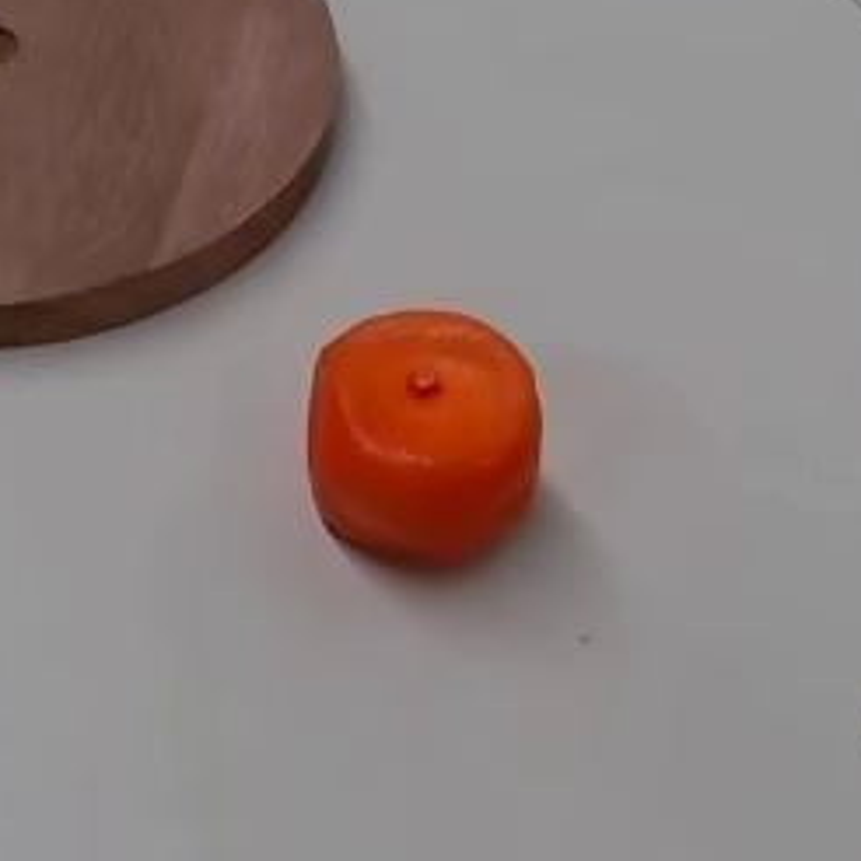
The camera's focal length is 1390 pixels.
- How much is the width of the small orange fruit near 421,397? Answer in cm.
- About 3.5 cm.
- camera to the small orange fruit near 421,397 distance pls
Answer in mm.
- 213 mm.
